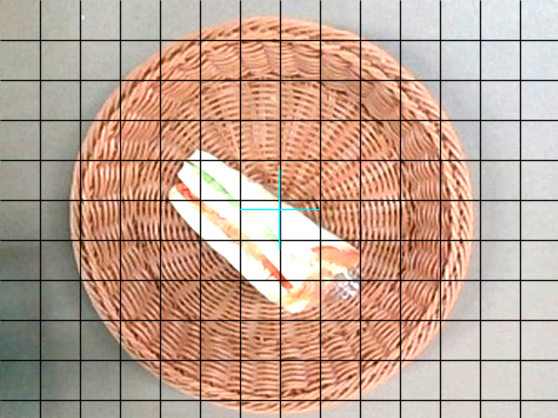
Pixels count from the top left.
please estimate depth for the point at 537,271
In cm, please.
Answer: 57.1 centimetres
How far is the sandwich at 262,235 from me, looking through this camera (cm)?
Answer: 46.8 centimetres
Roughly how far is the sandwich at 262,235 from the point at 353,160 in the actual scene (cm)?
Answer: 11.3 centimetres
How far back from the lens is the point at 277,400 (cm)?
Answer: 54.4 centimetres
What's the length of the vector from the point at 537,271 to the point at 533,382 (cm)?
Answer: 10.0 centimetres
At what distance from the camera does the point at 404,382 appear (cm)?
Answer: 59.6 centimetres
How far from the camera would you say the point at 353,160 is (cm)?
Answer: 54.2 centimetres
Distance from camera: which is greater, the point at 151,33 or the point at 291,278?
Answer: the point at 151,33
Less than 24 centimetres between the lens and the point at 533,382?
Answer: nope
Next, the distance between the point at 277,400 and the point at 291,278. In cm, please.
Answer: 14.5 centimetres
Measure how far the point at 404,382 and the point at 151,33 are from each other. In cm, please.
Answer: 34.9 centimetres
